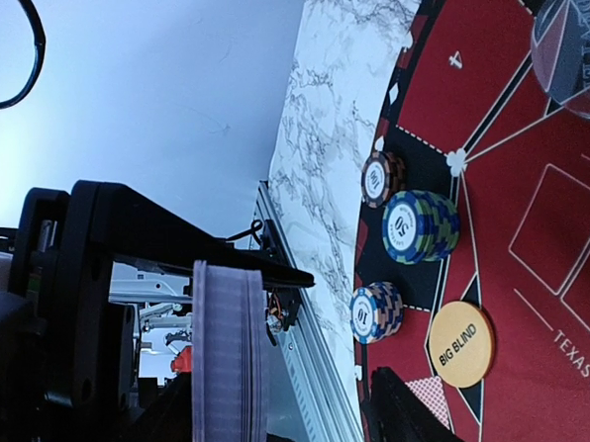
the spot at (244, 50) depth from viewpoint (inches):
20
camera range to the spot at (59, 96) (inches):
19
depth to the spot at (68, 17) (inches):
16
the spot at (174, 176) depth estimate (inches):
25
